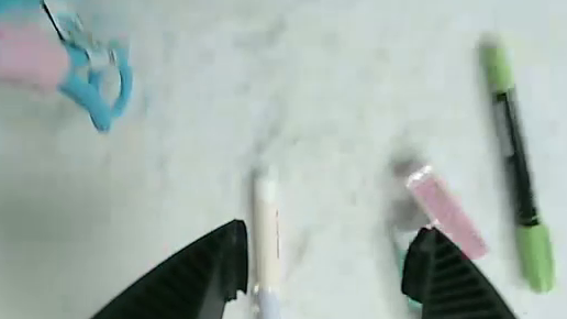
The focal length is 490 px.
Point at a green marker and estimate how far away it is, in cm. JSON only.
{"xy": [515, 166], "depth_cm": 27.1}
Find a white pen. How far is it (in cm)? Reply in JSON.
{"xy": [268, 283], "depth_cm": 26.9}
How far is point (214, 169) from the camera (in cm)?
26.3
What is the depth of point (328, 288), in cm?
27.3
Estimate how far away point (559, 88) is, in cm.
27.0
